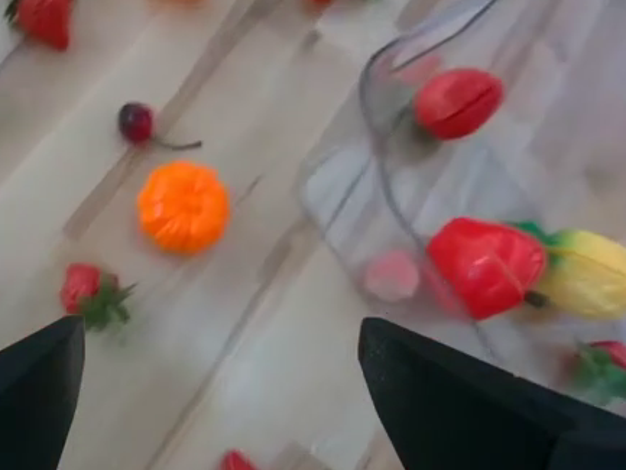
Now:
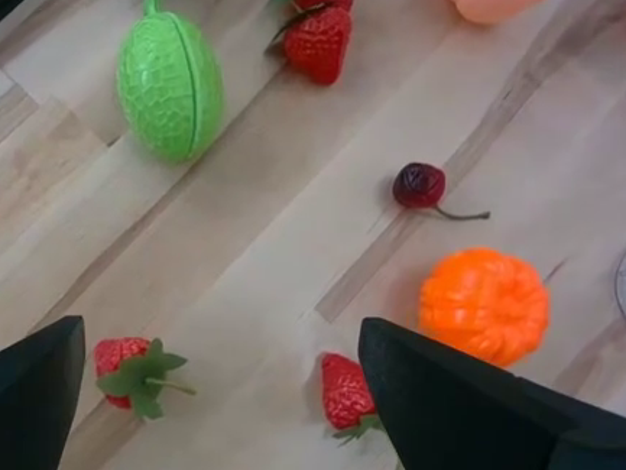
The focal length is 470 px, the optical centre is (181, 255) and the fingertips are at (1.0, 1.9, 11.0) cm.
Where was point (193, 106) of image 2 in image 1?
out of view
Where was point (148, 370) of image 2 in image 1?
out of view
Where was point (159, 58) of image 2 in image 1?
out of view
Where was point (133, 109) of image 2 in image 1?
out of view
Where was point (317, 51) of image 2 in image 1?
[40, 18]
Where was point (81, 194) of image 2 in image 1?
out of view
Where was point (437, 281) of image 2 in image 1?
[146, 190]
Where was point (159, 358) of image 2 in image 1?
out of view
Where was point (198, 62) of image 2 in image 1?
out of view
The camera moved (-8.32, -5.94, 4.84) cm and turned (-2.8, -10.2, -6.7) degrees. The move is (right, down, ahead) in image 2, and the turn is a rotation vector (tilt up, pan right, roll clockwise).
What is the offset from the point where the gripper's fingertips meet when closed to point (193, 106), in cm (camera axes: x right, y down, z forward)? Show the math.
Match in image 1: out of view, so can't triangulate
Depth ≈ 20.7 cm
Right of the camera = (x - centre x) · depth / focal length = (193 - 181) · 20.7 / 470 = 0.5 cm
Down from the camera = (y - centre y) · depth / focal length = (106 - 255) · 20.7 / 470 = -6.6 cm
From the fingertips = (right, down, depth) - fingertips = (0.5, -6.6, 20.7) - (1.0, 1.9, 11.0) = (-0.5, -8.5, 9.7) cm
Between the fingers? no
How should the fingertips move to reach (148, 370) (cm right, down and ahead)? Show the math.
Match in image 1: out of view, so can't triangulate
Depth ≈ 20.0 cm
Right of the camera = (x - centre x) · depth / focal length = (148 - 181) · 20.0 / 470 = -1.4 cm
Down from the camera = (y - centre y) · depth / focal length = (370 - 255) · 20.0 / 470 = 4.9 cm
From the fingertips = (right, down, depth) - fingertips = (-1.4, 4.9, 20.0) - (1.0, 1.9, 11.0) = (-2.4, 3.0, 9.0) cm
Between the fingers? no
